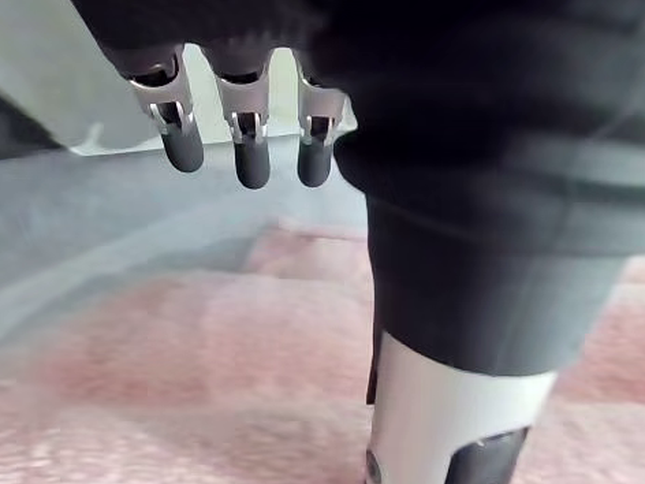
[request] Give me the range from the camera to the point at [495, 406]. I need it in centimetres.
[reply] Around 6.3 centimetres.
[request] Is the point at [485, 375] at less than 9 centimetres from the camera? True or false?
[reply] true
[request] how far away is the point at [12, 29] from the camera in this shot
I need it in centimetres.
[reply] 15.7 centimetres, roughly.
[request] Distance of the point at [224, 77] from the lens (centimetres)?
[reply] Maybe 13.3 centimetres.
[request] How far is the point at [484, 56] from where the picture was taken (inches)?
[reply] I'd estimate 1.9 inches.
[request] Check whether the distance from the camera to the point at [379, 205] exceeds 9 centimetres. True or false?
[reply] false
